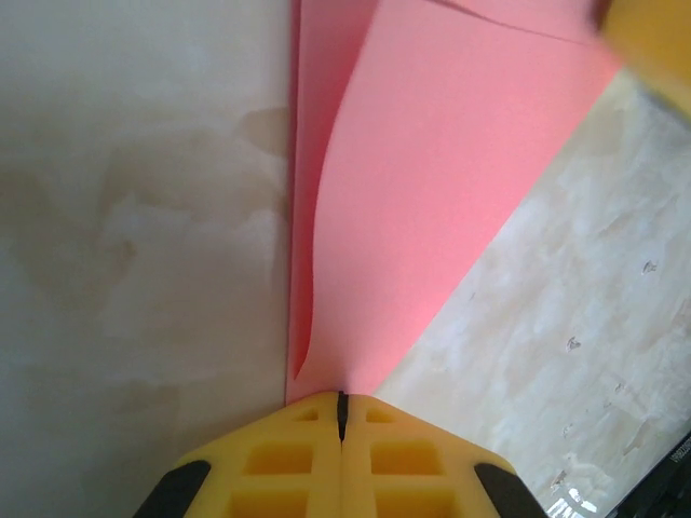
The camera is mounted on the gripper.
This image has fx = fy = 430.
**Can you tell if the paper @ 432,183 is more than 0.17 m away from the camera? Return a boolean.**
false

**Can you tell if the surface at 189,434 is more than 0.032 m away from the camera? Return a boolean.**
true

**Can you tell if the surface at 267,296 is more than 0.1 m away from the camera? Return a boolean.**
false

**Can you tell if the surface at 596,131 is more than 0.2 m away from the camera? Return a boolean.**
false

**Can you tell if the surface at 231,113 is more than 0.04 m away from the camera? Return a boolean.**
true

